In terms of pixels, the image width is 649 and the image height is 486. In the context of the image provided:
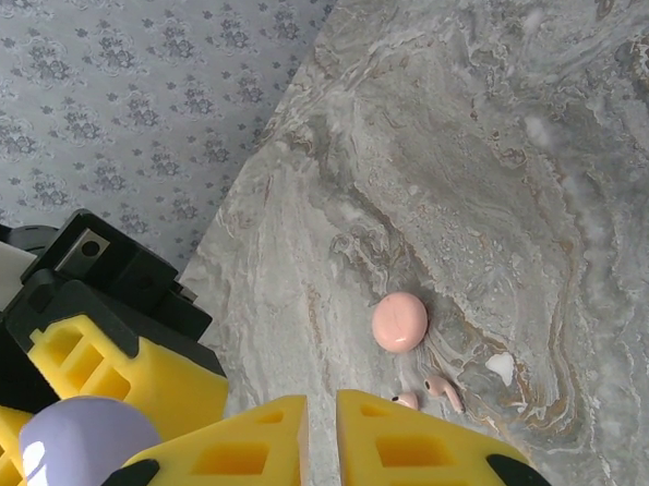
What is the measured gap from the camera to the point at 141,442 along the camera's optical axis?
0.085m

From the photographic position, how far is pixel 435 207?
376mm

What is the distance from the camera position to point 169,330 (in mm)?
144

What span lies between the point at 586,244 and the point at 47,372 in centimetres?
29.5

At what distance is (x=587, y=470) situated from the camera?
23.5 cm

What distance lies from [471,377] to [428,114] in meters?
0.252

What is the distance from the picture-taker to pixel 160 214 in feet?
2.391

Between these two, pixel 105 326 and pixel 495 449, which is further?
pixel 105 326

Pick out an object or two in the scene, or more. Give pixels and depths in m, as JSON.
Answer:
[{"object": "pink case", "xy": [399, 320], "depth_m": 0.337}]

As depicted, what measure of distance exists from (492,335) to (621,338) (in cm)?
7.7

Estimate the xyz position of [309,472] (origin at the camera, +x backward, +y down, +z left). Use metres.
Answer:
(-0.379, 0.207, 0.014)

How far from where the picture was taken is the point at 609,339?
0.816 ft

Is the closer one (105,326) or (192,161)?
(105,326)

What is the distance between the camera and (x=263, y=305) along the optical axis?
0.521 m

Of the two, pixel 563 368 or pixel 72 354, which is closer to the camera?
pixel 72 354

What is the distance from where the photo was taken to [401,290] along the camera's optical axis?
0.373 meters

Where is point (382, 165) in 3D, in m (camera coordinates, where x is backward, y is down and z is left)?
(-0.447, -0.081, -0.060)

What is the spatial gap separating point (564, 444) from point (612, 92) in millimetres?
234
